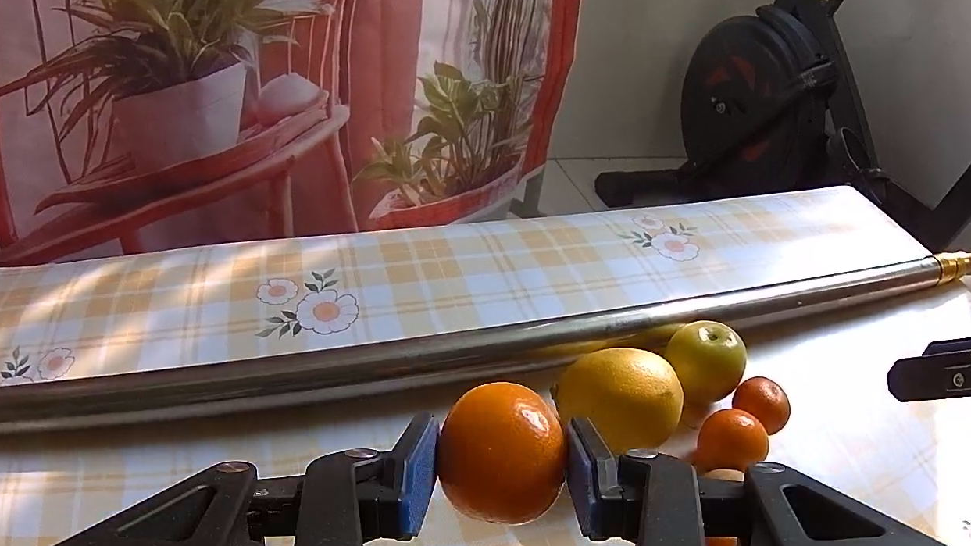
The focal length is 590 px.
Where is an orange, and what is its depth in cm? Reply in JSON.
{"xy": [502, 446], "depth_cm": 13.5}
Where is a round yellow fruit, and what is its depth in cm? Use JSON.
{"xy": [706, 355], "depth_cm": 30.4}
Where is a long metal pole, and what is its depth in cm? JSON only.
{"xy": [346, 372], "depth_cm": 28.4}
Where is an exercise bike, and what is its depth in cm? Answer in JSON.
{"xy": [772, 98], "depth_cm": 109.7}
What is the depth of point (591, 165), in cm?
155.5
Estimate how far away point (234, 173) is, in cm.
55.6
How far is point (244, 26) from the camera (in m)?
0.48
